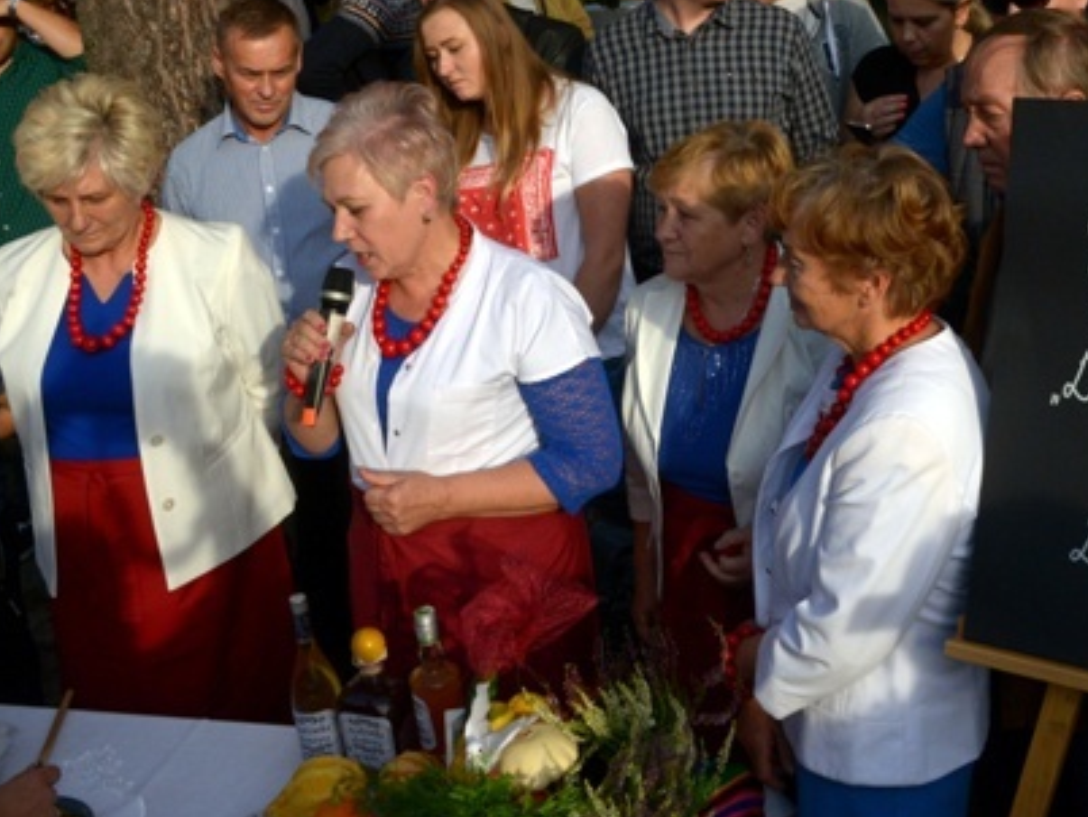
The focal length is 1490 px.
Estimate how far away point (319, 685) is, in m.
2.672
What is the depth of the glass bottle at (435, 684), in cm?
258.2
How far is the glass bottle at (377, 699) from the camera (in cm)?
263.7
